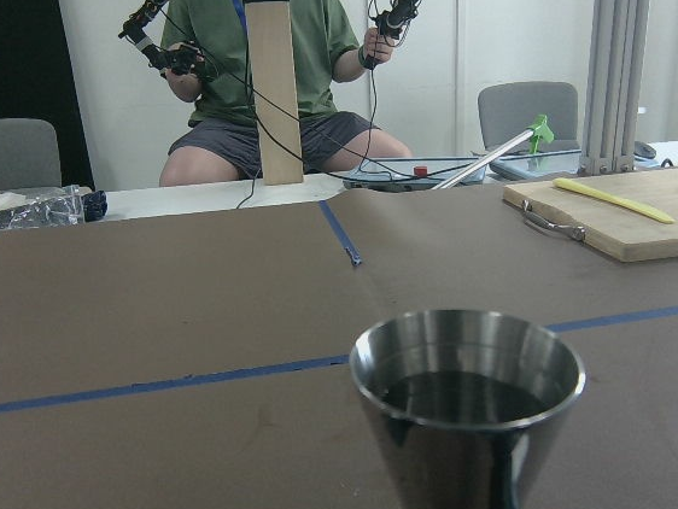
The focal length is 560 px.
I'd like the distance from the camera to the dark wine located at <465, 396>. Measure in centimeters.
13.3 cm

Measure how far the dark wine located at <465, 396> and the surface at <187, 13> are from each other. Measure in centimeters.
175.5 cm

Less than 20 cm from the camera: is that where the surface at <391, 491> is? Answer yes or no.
no

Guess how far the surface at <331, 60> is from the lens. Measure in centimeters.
171.2 cm

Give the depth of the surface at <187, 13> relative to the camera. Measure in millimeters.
1651 mm

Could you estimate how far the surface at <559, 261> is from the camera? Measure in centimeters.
48.0 cm

